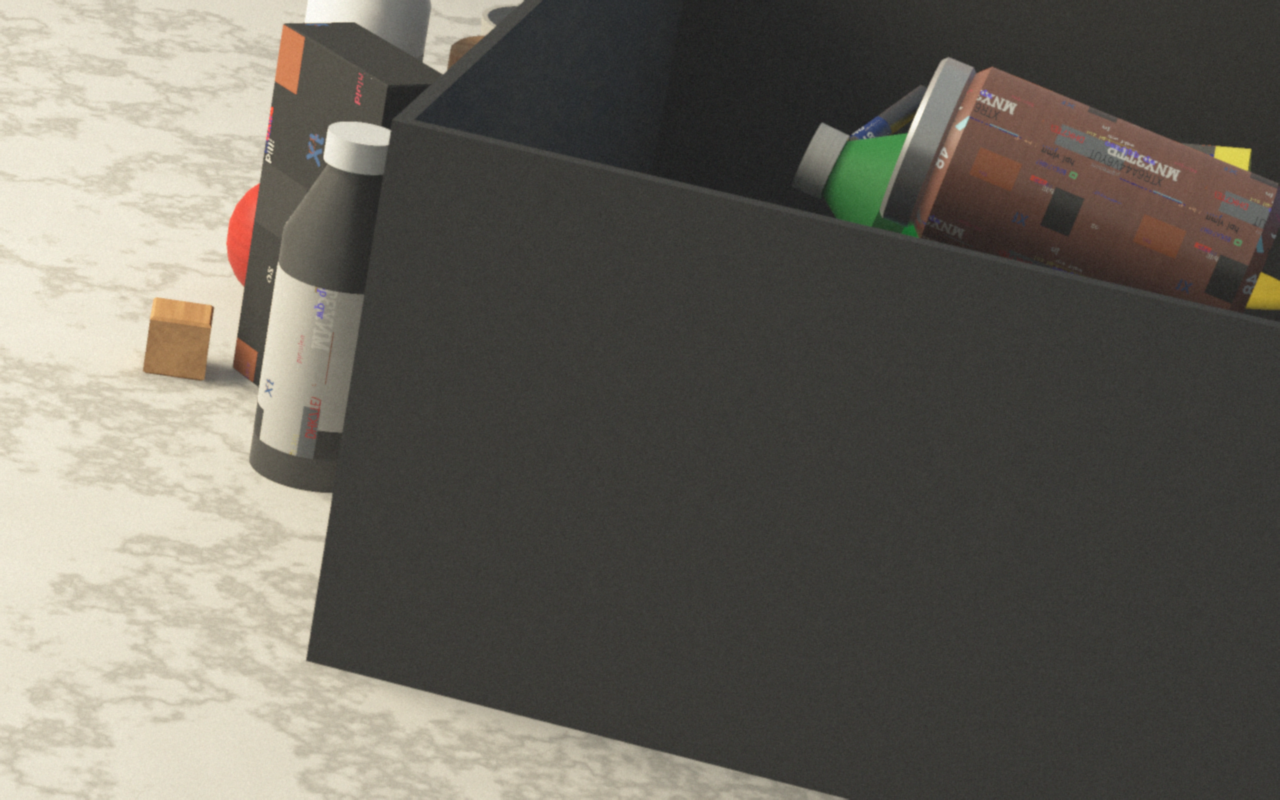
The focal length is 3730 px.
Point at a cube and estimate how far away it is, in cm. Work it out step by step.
Position in the image: (178, 339)
Edge pixels: (173, 376), (183, 301)
Size in the image = √((183 − 173)² + (376 − 301)²) = 76 px
Actual size ≈ 3.4 cm
Depth = focal length × actual size ÷ size in the image = 3730 × 3.4 ÷ 76 = 166.9 cm
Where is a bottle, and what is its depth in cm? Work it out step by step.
Position in the image: (318, 313)
Edge pixels: (288, 486), (346, 122)
Size in the image = √((346 − 288)² + (486 − 122)²) = 369 px
Actual size ≈ 15.8 cm
Depth = focal length × actual size ÷ size in the image = 3730 × 15.8 ÷ 369 = 159.7 cm
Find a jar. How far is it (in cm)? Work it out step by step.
Position in the image: (1078, 191)
Edge pixels: (908, 133), (1259, 273)
Size in the image = √((1259 − 908)² + (273 − 133)²) = 378 px
Actual size ≈ 15.1 cm
Depth = focal length × actual size ÷ size in the image = 3730 × 15.1 ÷ 378 = 149.0 cm
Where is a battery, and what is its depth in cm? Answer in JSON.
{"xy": [893, 117], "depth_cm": 167.8}
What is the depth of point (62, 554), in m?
1.488
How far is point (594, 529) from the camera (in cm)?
139.4
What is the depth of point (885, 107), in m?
1.934
